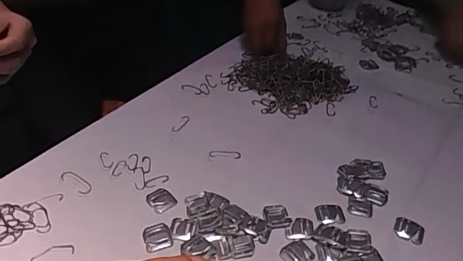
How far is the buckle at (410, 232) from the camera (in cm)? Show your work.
Endpoints: (394, 224), (424, 236)
Physical size ≈ 4.0 cm
Size in the image = √((424 − 394)² + (236 − 224)²) = 32 px
Focal length ≈ 420 px
Depth = focal length × physical size ÷ size in the image = 420 × 4.0 ÷ 32 = 52.5 cm
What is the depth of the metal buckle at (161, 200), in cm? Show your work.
Endpoints: (150, 206), (171, 193)
Physical size ≈ 3.1 cm
Size in the image = √((171 − 150)² + (206 − 193)²) = 25 px
Depth = focal length × physical size ÷ size in the image = 420 × 3.1 ÷ 25 = 52.1 cm
